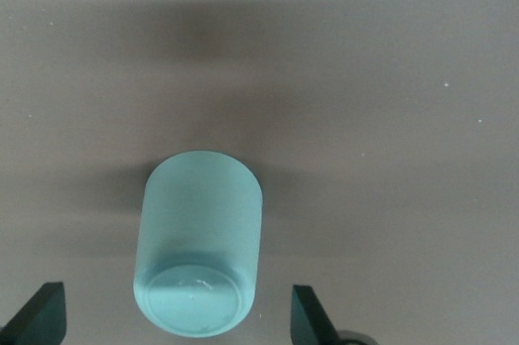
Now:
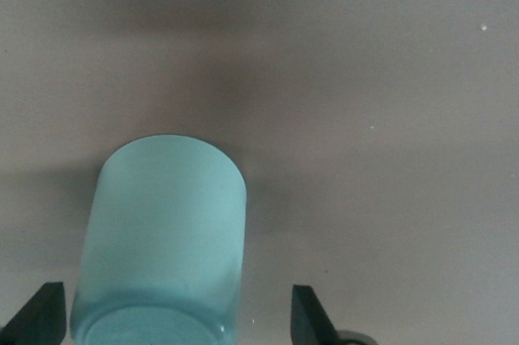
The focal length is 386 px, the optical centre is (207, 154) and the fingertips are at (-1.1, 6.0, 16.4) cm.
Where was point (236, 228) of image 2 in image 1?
[256, 223]
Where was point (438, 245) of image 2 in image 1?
[422, 252]
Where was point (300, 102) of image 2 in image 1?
[309, 127]
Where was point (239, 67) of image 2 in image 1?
[262, 98]
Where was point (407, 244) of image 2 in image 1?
[396, 250]
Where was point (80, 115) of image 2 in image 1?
[136, 133]
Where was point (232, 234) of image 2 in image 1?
[253, 226]
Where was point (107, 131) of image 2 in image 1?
[154, 146]
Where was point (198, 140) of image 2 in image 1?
[228, 156]
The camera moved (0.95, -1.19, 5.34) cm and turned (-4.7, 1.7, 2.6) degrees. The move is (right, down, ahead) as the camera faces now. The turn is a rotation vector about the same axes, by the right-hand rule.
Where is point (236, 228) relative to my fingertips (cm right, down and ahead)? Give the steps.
Same point in image 1: (256, 223)
Lens distortion: small
Corrected for the turn = (256, 223) rotated by (4.7, -1.7, -2.6) degrees = (246, 189)
Disparity in y = 189 - 228 = -39 px
Pixels from centre = 189 - 154 = 35 px
Depth = (focal length × move down - pixels from centre × move ahead) / disparity = (386 × (-1.19) - 35 × 5.34) / (-39) = (-459.34 - 186.9) / (-39) = -646.24 / (-39) = 16.6 cm
Right of the camera = (x - centre x) × depth / focal length = (236 - 207) × 16.6 / 386 = 1.2 cm
Down from the camera = (y - centre y) × depth / focal length = (228 - 154) × 16.6 / 386 = 3.2 cm
Offset = (right, down, depth) - fingertips = (1.2, 3.2, 16.6) - (-1.1, 6.0, 16.4) = (2.3, -2.8, 0.2) cm
Between the fingers? no
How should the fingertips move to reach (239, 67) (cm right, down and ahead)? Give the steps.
Same point in image 1: (262, 98)
Lens distortion: small
Corrected for the turn = (262, 98) rotated by (4.7, -1.7, -2.6) degrees = (248, 63)
Disparity in x = 248 - 239 = 9 px, too small to triangulate
Depth ≈ 16.3 cm
Right of the camera = (x - centre x) × depth / focal length = (239 - 207) × 16.3 / 386 = 1.4 cm
Down from the camera = (y - centre y) × depth / focal length = (67 - 154) × 16.3 / 386 = -3.7 cm
Offset = (right, down, depth) - fingertips = (1.4, -3.7, 16.3) - (-1.1, 6.0, 16.4) = (2.5, -9.7, -0.1) cm
Between the fingers? no
